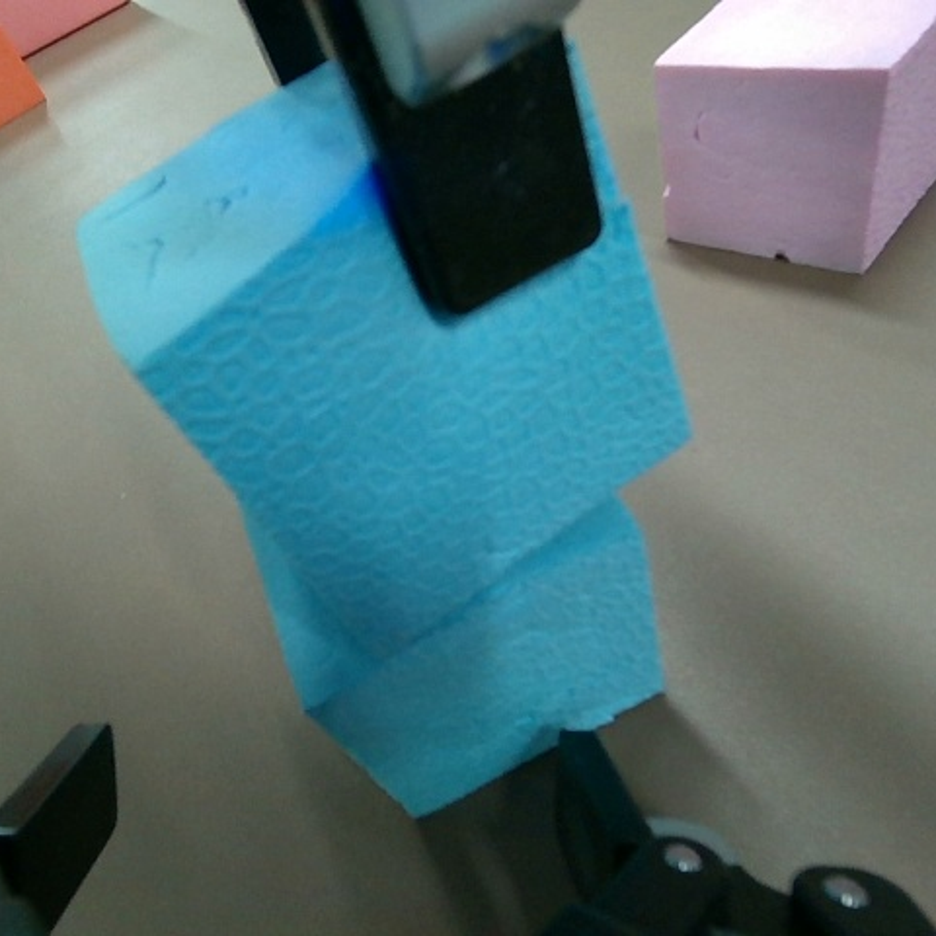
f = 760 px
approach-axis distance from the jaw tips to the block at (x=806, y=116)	2.2 inches
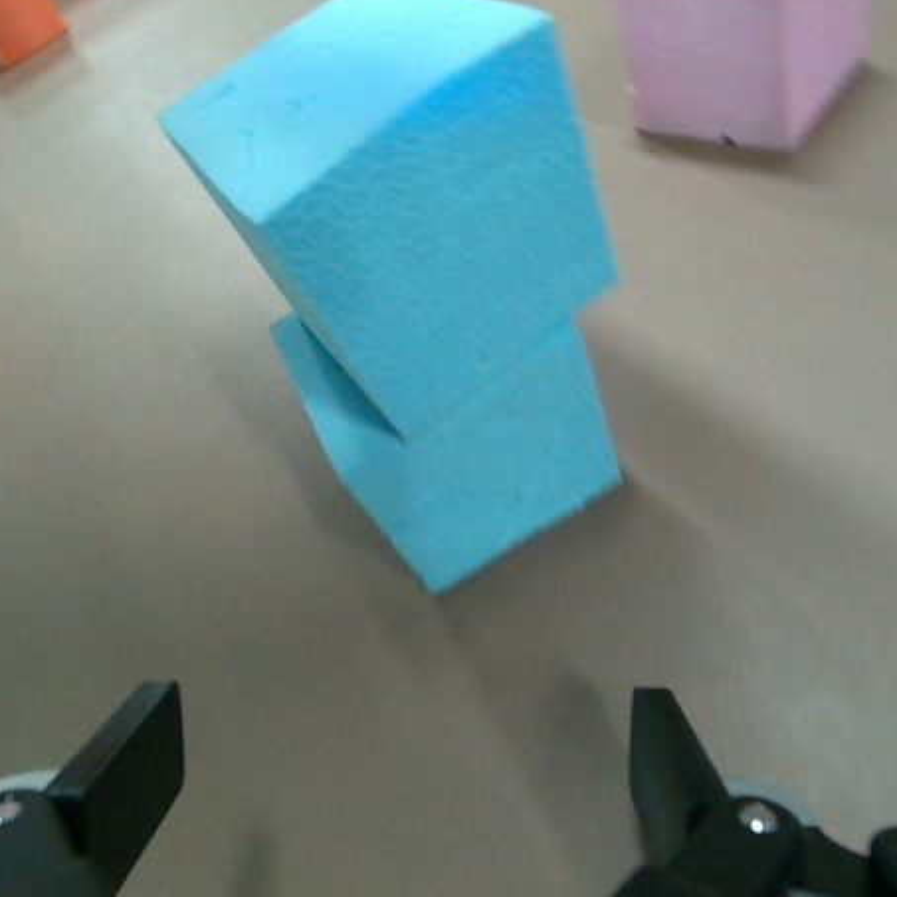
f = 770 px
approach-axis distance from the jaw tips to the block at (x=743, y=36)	4.2 inches
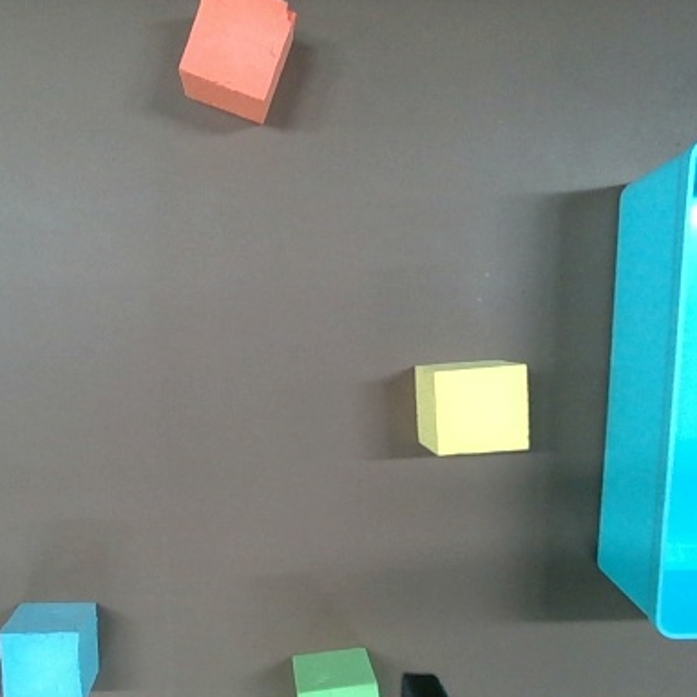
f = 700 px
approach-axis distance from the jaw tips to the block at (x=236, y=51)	12.7 inches
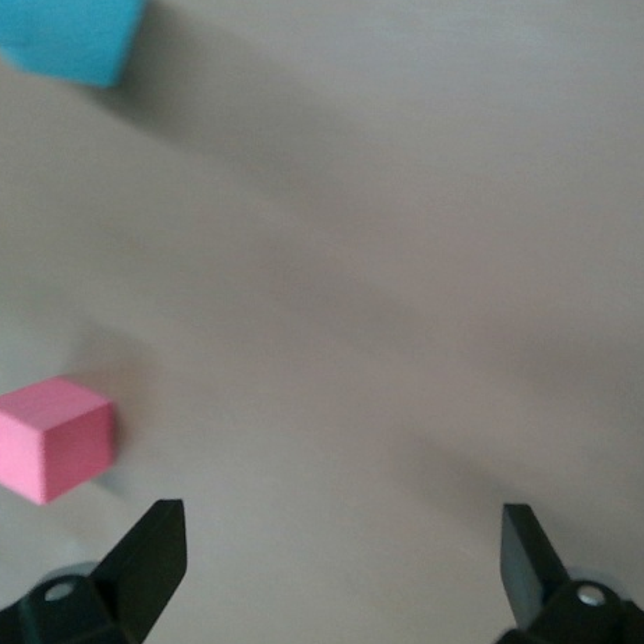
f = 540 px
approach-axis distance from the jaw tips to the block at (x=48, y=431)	7.3 inches
